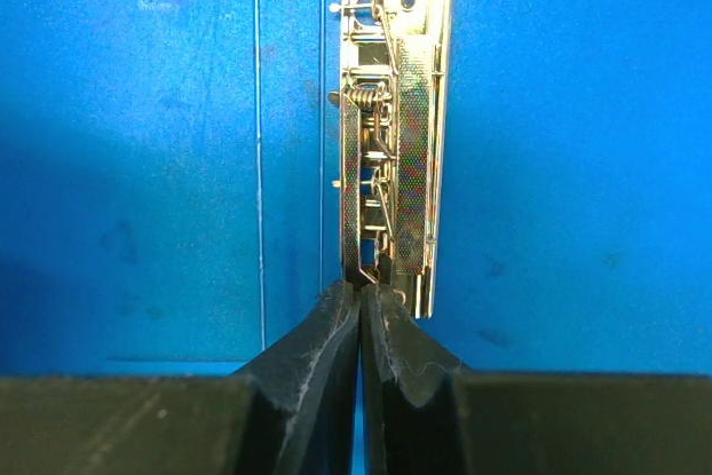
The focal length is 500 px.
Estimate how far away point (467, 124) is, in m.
0.15
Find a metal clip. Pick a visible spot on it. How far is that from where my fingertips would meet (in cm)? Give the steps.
Where the fingertips would meet: at (358, 290), depth ≈ 14.9 cm
Metal clip: at (397, 4), depth ≈ 13.6 cm
Ahead = object depth − fingertip depth = 13.6 − 14.9 = -1.3 cm
Right of the fingertips ≈ 1.1 cm
Down from the fingertips ≈ -8.0 cm
Straight-line distance = √(ahead² + right² + down²) = √((-1.3)² + 1.1² + (-8.0)²) = 8.2 cm
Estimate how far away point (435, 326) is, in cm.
16.1
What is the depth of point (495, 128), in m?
0.15
